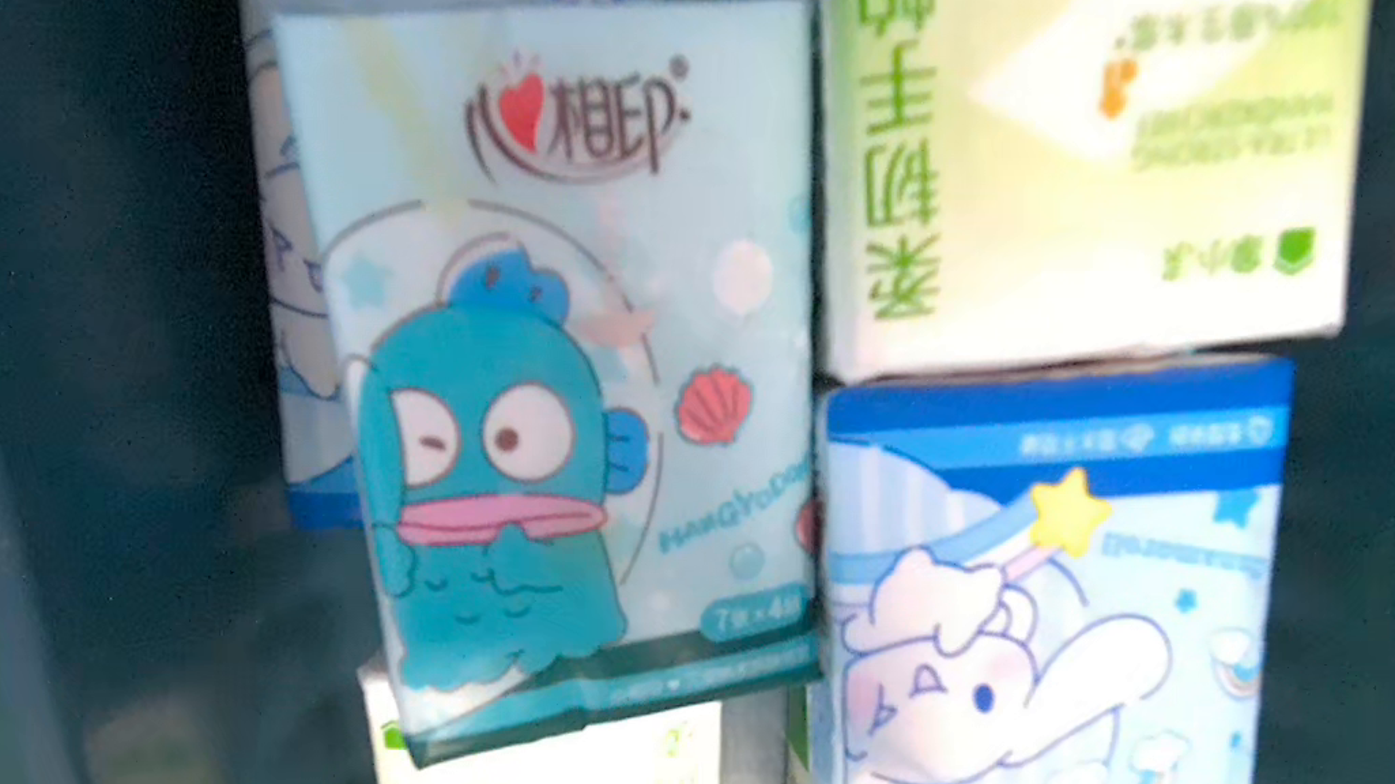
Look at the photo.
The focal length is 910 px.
Query: gripper aperture needed for the blue cartoon packet @ (551, 162), in centimetres?
Result: 5.0
Query: The blue cartoon packet @ (551, 162) — depth, in centimetres?
Result: 9.4
